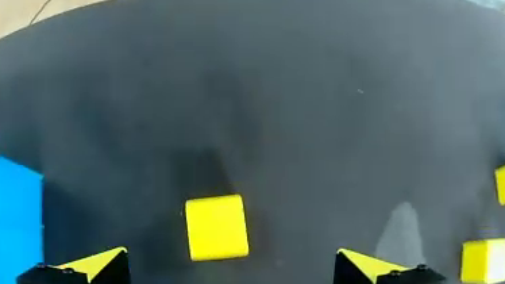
Estimate the yellow cube located at (215,218)'s real width, not how big it looks in the image. No need to be exact.
About 3 centimetres across.
